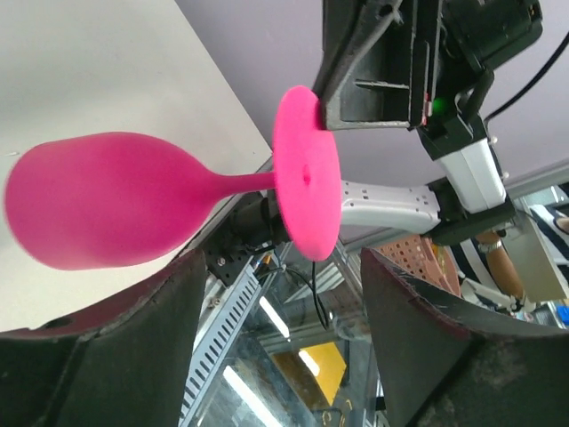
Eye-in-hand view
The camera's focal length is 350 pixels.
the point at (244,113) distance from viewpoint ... 71 cm
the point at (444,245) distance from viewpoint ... 54 cm
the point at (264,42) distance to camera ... 69 cm
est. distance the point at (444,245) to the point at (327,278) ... 26 cm
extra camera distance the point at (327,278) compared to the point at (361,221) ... 23 cm
